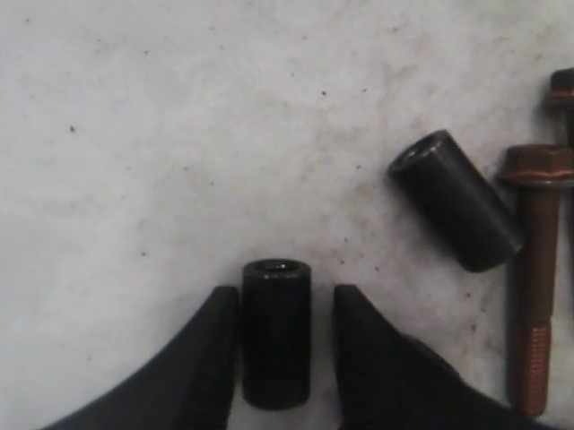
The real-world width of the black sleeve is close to 17 millimetres.
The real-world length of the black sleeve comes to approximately 36 millimetres.
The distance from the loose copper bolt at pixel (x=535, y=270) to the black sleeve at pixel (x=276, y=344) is 68 millimetres.
